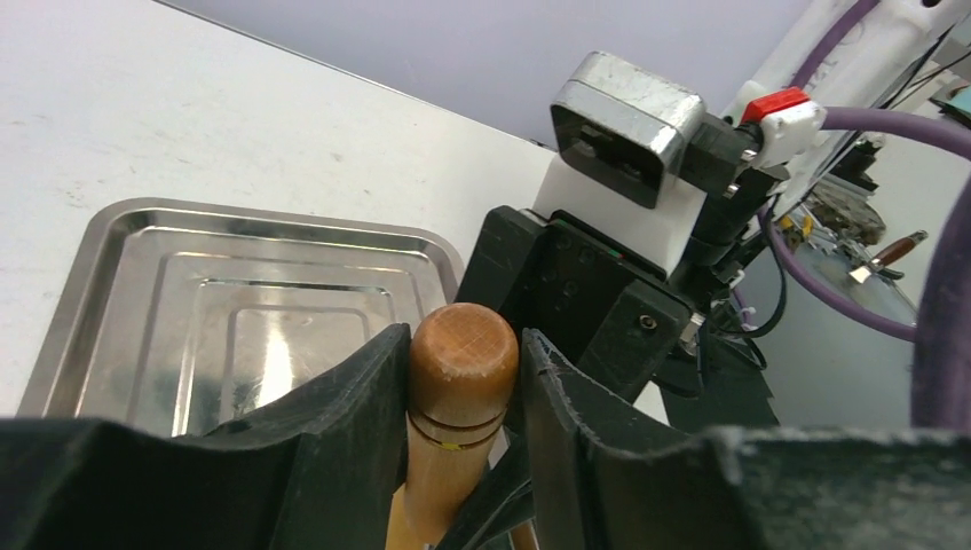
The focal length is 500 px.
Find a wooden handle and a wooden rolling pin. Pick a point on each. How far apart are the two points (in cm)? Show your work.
Wooden handle: pixel (901, 245), depth ≈ 78.7 cm
Wooden rolling pin: pixel (463, 369), depth ≈ 11.3 cm
Difference in the image plane ≈ 68.2 cm
Depth difference = 78.7 − 11.3 = 67.4 cm
Distance = √(difference in the image plane² + depth difference²) = √(68.2² + 67.4²) = 95.9 cm
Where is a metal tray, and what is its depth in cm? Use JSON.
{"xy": [223, 298], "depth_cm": 32.4}
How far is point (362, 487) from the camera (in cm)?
9.0
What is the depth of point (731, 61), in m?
0.66
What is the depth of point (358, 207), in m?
0.44
